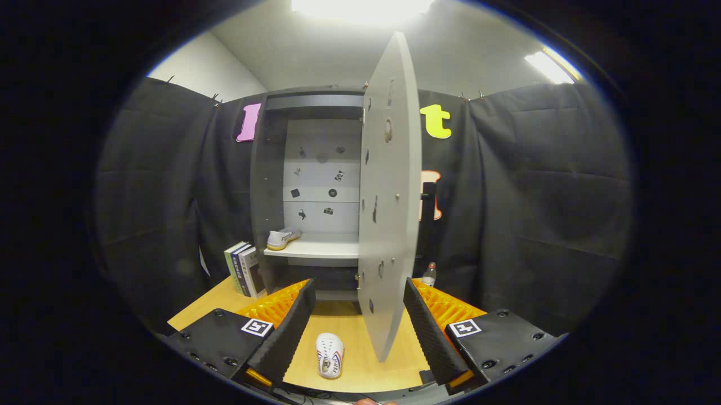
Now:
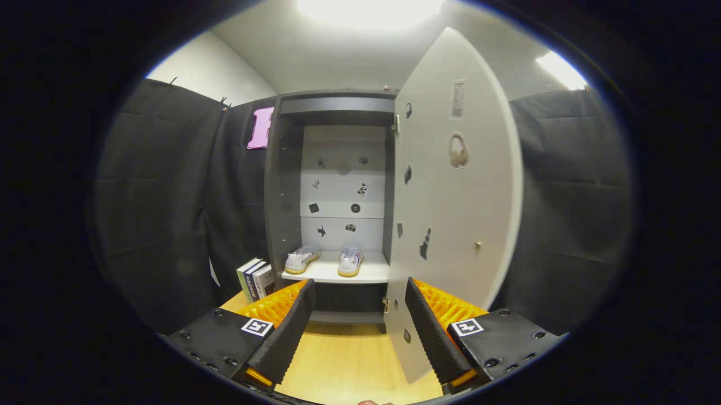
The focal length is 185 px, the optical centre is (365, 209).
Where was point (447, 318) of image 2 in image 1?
on the gripper
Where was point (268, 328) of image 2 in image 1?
on the gripper
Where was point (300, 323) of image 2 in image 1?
on the gripper
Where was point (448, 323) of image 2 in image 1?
on the gripper
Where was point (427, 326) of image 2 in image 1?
on the gripper
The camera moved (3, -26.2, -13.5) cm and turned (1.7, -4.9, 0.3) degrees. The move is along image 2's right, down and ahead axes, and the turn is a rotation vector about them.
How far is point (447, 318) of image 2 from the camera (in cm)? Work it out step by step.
Same point in image 1: it moves with the camera, so can't triangulate
Depth ≈ 8.0 cm
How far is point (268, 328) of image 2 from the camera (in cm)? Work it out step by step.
Same point in image 1: it moves with the camera, so can't triangulate
Depth ≈ 6.0 cm
